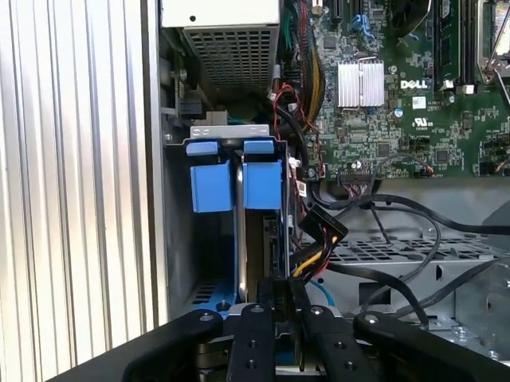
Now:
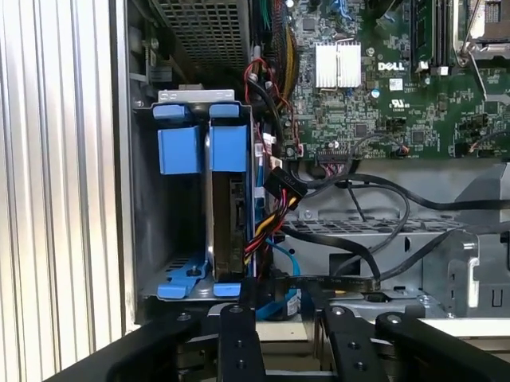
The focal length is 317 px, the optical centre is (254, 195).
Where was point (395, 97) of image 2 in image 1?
[418, 115]
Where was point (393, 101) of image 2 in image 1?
[416, 120]
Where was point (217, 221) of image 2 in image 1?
[250, 258]
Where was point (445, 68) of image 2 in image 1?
[471, 87]
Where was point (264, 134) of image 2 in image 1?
[290, 159]
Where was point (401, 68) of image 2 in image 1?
[424, 85]
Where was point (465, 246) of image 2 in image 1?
[509, 283]
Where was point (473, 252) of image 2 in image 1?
out of view
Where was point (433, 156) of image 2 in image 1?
[457, 175]
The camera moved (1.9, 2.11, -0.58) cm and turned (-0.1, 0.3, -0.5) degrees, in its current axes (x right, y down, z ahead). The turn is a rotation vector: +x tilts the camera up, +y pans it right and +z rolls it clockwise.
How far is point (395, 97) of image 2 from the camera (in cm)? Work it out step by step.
In image 1: (418, 115)
Lens distortion: small
Corrected for the turn = (418, 115) rotated by (0.1, -0.3, 0.5) degrees = (417, 116)
Disparity in x = 417 - 395 = 22 px
Pixels from centre = 417 - 254 = 163 px
Depth = (focal length · move right - pixels from centre · move ahead) / disparity = (317 · 1.9 - 163 · (-0.58)) / 22 = (602.3 - (-94.54)) / 22 = 696.84 / 22 = 31.7 cm
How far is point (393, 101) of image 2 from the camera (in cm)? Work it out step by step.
In image 1: (416, 120)
Lens distortion: small
Corrected for the turn = (416, 120) rotated by (0.1, -0.3, 0.5) degrees = (415, 121)
Disparity in x = 415 - 393 = 22 px
Pixels from centre = 415 - 254 = 161 px
Depth = (focal length · move right - pixels from centre · move ahead) / disparity = (317 · 1.9 - 161 · (-0.58)) / 22 = (602.3 - (-93.38)) / 22 = 695.68 / 22 = 31.6 cm
